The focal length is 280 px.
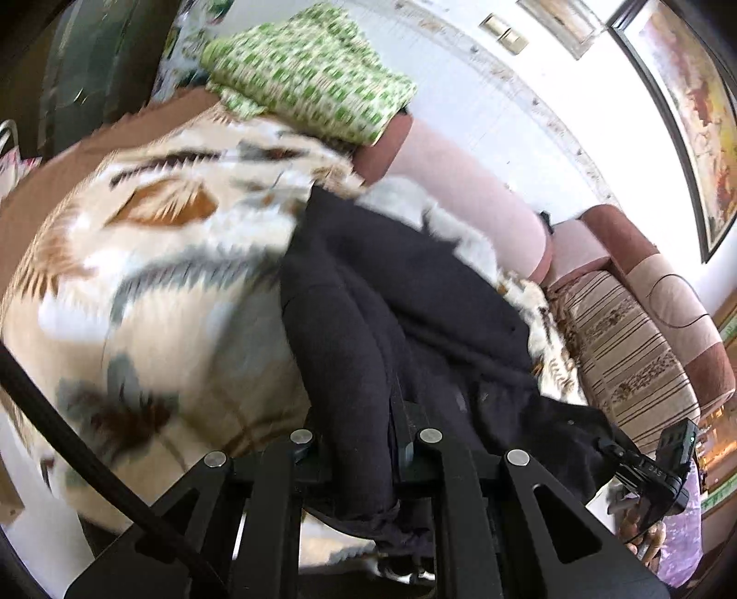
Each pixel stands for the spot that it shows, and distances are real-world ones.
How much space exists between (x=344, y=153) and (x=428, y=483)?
0.773 meters

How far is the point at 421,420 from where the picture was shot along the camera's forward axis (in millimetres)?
92

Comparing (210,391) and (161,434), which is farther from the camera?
(210,391)

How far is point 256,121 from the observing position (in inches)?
21.01

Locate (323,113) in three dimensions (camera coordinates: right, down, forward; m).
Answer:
(-0.100, -0.443, 0.531)

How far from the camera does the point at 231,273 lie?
0.273 m

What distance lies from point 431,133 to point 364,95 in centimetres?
29.1

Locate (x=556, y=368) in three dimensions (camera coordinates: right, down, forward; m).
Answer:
(0.527, 0.170, 0.647)

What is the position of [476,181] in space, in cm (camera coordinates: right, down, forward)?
(33.0, -37.7, 74.7)

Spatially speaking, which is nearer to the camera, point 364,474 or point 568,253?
point 364,474

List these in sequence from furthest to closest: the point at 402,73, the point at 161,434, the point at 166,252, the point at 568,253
the point at 568,253 → the point at 402,73 → the point at 166,252 → the point at 161,434

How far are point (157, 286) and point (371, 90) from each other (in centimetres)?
59.9

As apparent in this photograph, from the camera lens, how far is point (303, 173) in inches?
19.94

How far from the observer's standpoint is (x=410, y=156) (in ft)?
2.232

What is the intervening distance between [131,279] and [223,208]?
0.167 meters

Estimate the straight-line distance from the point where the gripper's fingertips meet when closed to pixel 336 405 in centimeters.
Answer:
4.3

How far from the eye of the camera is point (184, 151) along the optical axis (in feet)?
1.196

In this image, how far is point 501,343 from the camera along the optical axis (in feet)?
1.313

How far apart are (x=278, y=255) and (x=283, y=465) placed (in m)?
0.299

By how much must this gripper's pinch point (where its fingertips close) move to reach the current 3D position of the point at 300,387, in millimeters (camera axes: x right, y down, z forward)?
(-62, 40, 120)

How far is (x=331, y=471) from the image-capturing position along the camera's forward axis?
72 millimetres

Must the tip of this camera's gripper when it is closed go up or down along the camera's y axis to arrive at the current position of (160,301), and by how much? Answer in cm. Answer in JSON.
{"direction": "up", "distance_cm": 4.1}

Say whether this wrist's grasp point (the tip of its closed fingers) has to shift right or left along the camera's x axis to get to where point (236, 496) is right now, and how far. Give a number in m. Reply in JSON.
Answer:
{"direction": "left", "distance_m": 0.037}

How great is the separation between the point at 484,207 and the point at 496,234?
9.8 centimetres

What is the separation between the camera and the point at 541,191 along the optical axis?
0.956 m

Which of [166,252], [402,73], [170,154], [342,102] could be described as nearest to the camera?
[166,252]
